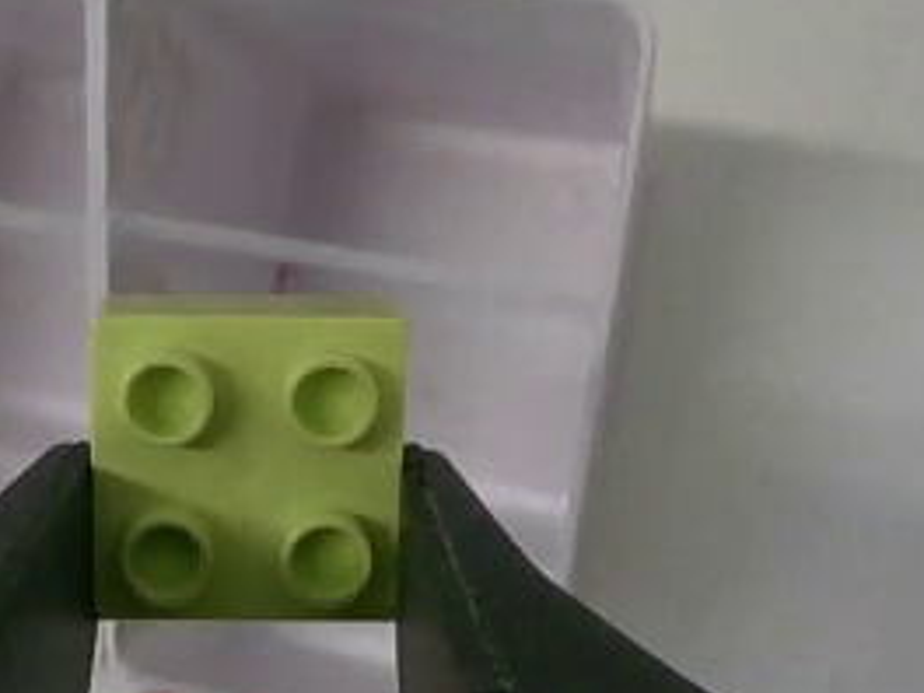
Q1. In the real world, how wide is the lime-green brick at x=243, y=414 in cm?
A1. 3.1

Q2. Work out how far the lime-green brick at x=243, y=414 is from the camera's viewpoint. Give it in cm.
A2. 13.7

